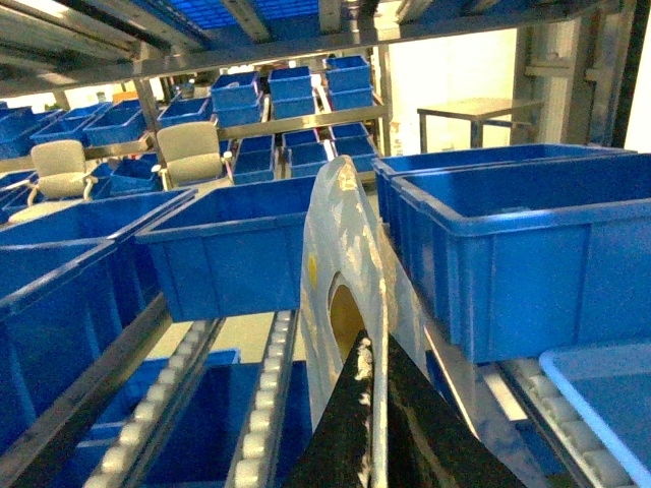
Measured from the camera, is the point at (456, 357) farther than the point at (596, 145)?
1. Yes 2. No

2

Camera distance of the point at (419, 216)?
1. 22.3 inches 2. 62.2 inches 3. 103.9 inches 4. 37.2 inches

1

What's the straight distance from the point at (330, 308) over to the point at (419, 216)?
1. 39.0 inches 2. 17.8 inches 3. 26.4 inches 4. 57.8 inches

2

